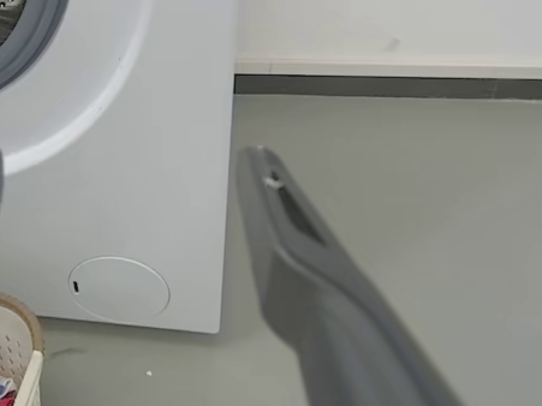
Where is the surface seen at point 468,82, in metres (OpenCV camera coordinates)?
(0.342, -0.221, 1.181)

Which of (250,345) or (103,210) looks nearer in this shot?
(103,210)

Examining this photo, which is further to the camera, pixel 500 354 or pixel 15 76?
pixel 500 354

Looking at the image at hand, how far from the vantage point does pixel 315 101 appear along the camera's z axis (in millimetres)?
1174

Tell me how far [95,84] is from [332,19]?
671 mm

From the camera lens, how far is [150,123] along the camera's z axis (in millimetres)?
509

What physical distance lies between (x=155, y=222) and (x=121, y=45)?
18.9cm

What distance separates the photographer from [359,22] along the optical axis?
1087 mm

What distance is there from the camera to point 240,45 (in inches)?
43.50

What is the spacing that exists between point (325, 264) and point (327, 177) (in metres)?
0.915

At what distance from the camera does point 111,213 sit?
0.579 metres

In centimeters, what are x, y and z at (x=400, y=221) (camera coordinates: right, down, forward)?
(17.6, 2.3, 94.0)

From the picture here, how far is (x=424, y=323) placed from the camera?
801mm

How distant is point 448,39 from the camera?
1122 millimetres

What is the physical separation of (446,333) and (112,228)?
16.74 inches

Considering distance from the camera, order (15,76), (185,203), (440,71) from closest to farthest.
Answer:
1. (15,76)
2. (185,203)
3. (440,71)

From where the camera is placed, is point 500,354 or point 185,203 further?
point 500,354

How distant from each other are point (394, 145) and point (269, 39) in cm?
28.2

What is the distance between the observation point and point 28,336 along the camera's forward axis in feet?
1.790

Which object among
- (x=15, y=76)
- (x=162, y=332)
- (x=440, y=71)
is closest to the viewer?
(x=15, y=76)

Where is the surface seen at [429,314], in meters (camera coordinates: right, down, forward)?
(0.181, 0.131, 0.815)

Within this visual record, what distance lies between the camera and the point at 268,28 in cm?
108.4

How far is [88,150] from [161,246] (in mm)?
136
